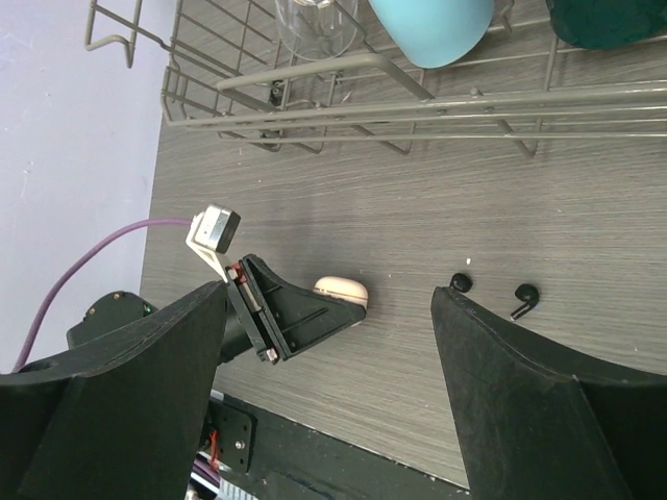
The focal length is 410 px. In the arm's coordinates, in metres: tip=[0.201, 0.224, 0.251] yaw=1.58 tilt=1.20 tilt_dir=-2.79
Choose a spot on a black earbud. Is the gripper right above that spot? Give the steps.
Black earbud: at (526, 292)
Where the gripper would land: (520, 316)
Offset right in the image: about 0.008 m
Offset up in the image: about 0.018 m
Image right, in the arm's axes = (cos(yaw), sin(yaw)) = (cos(1.58), sin(1.58)) = (-0.009, 1.000)
Image up, in the arm's axes = (-sin(yaw), cos(yaw)) = (-1.000, -0.009)
Move = offset right * image right + offset up * image up = 0.008 * (-0.009, 1.000) + 0.018 * (-1.000, -0.009) = (-0.018, 0.008) m
Goal = tip + move = (0.201, 0.224) + (-0.018, 0.008) = (0.183, 0.232) m
Distance to move = sqrt((-0.018)^2 + 0.008^2) = 0.01970 m
Lined up (within 0.02 m)? 0.01970 < 0.02, so yes
